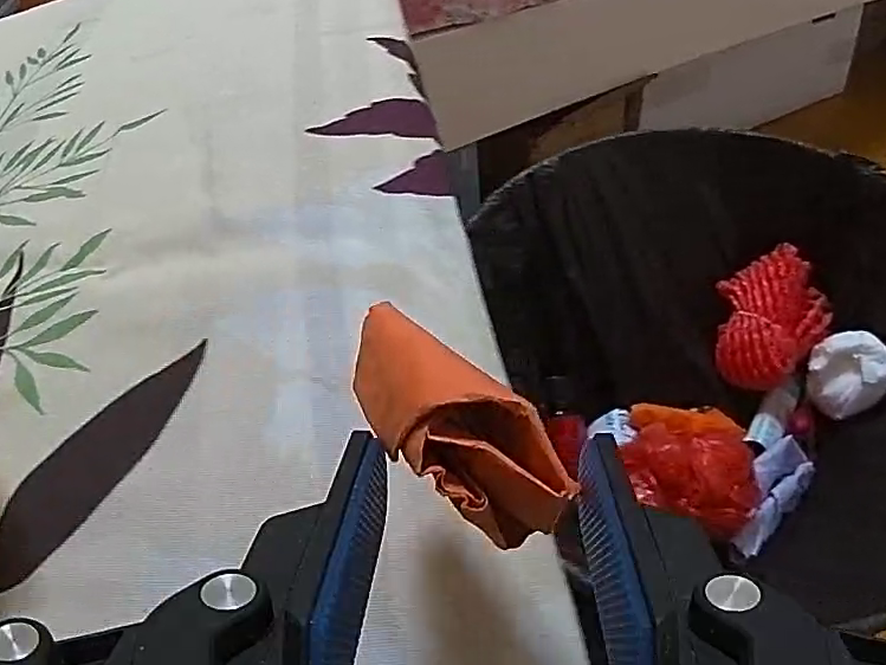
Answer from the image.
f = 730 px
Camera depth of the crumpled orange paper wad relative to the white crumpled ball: closer.
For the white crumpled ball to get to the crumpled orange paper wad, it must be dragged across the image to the left.
